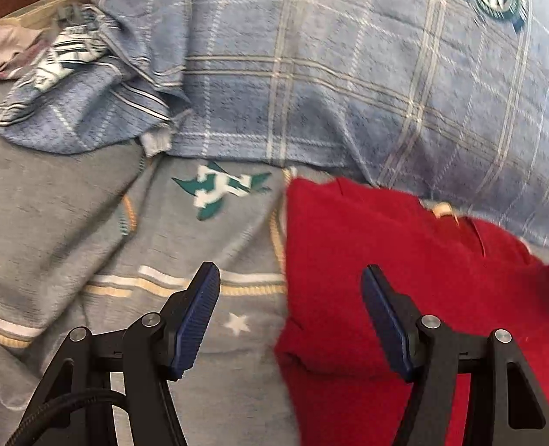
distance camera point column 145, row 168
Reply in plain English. Relative to the camera, point column 145, row 168 sits at a depth of 25.1 cm.
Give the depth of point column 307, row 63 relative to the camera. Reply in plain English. The camera depth at point column 307, row 63 is 22.3 cm.
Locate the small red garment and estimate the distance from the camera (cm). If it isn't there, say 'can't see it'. column 423, row 290, 16.4 cm
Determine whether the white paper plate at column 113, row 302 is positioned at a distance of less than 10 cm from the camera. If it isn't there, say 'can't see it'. can't see it
